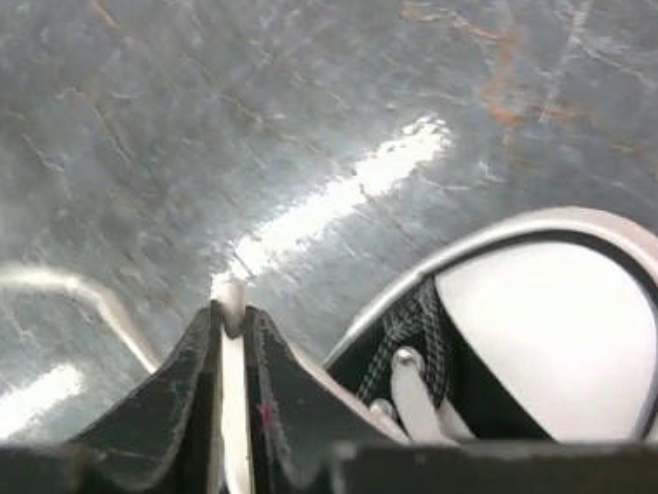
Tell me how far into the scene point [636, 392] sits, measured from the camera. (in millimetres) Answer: Roughly 184 millimetres from the viewpoint.
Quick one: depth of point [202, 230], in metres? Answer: It's about 0.270 metres away.
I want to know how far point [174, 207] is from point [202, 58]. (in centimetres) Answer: approx 6.2 centimetres
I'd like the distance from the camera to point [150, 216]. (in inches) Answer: Around 10.9 inches.
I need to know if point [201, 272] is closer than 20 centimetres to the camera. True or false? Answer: false
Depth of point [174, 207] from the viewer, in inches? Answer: I'd say 10.8 inches.
